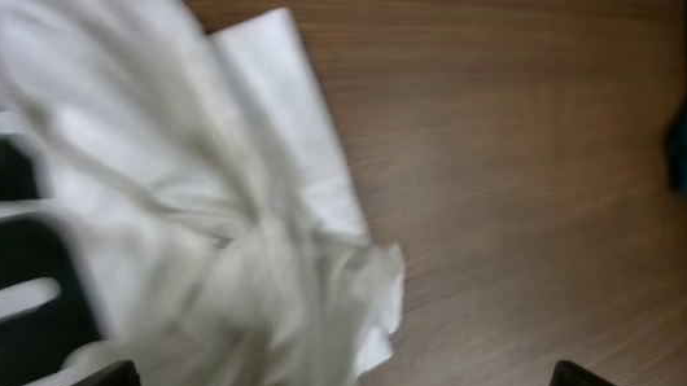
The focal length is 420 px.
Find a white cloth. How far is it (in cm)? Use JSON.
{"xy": [170, 118], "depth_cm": 17.6}
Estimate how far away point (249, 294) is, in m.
0.192
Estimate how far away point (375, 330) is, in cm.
22.4
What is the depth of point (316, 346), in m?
0.206
